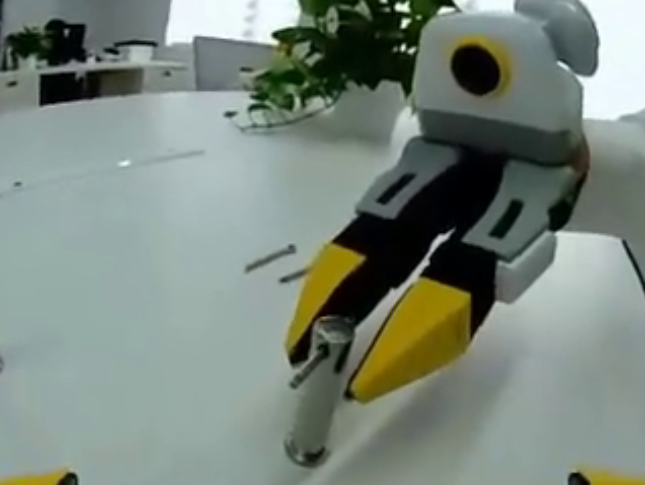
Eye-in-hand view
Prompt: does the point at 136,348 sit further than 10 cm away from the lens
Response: Yes

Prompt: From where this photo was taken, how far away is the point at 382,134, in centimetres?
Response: 88 cm

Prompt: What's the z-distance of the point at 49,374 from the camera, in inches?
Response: 7 in

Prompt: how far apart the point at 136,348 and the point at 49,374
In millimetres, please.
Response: 48 mm

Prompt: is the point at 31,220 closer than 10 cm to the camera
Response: No

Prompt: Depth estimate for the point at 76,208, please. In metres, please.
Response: 0.34 m

